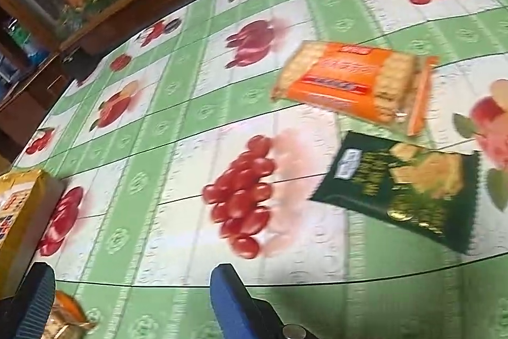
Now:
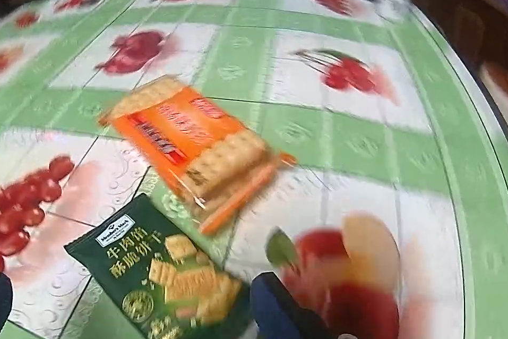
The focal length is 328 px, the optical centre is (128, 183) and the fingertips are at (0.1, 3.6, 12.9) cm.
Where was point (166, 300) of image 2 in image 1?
[421, 191]
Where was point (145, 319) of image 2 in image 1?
[413, 214]
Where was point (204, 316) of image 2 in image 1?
[451, 189]
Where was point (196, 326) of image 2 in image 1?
[451, 199]
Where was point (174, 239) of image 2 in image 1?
[398, 147]
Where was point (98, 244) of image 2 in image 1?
[341, 179]
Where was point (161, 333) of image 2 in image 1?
[430, 218]
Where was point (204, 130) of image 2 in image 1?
[366, 64]
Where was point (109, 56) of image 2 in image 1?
[231, 54]
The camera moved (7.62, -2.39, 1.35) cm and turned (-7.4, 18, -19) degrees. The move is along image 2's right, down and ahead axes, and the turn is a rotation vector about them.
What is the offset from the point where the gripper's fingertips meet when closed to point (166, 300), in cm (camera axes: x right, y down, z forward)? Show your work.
In image 1: (421, 191)
Lens distortion: too large to triangulate
Estimated depth ≈ 13.4 cm
Right of the camera ≈ 1.6 cm
Down from the camera ≈ 5.0 cm
From the fingertips = (right, down, depth) − fingertips = (1.6, 5.0, 13.4) − (0.1, 3.6, 12.9) = (1.5, 1.4, 0.5) cm
If I closed now, would that point be between the fingertips? maybe
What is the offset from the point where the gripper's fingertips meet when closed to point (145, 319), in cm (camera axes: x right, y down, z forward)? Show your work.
In image 1: (413, 214)
Lens distortion: too large to triangulate
Estimated depth ≈ 13.3 cm
Right of the camera ≈ 0.7 cm
Down from the camera ≈ 5.9 cm
From the fingertips = (right, down, depth) − fingertips = (0.7, 5.9, 13.3) − (0.1, 3.6, 12.9) = (0.6, 2.3, 0.4) cm
If I closed now, would that point be between the fingertips? no
